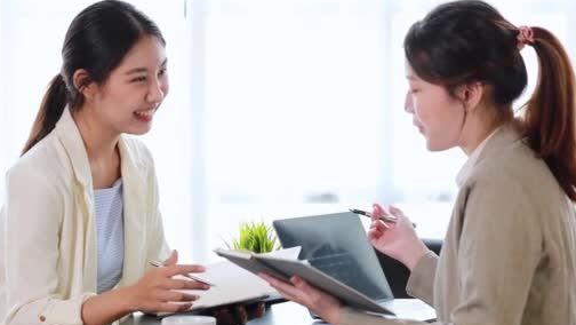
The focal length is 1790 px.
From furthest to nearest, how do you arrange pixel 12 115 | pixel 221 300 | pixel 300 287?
pixel 12 115 → pixel 221 300 → pixel 300 287

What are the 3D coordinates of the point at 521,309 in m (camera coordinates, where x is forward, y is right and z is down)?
(2.94, 0.38, 0.24)

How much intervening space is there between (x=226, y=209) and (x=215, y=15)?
786 millimetres

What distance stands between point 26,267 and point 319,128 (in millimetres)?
3477

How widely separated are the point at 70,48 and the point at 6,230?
0.54m

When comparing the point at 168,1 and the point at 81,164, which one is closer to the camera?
the point at 81,164

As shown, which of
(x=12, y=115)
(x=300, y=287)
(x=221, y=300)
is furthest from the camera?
(x=12, y=115)

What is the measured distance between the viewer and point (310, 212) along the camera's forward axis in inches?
282

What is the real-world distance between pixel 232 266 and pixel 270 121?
3.08 meters

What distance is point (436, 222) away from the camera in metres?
7.18

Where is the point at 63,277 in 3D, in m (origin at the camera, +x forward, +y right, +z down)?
(3.91, -0.49, 0.25)

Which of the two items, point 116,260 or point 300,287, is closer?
point 300,287

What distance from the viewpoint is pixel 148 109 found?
14.1 ft

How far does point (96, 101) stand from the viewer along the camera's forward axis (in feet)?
13.8

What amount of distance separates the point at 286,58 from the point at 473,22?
3953 millimetres

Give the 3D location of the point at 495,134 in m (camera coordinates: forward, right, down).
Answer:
(3.19, 0.37, -0.05)

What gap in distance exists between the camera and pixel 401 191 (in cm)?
716

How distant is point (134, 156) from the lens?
4.51 metres

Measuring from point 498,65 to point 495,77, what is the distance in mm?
21

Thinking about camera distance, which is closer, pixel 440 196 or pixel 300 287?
pixel 300 287

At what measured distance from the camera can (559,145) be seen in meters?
3.13

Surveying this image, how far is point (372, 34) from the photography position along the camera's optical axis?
7.09m

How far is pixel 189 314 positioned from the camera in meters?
3.92
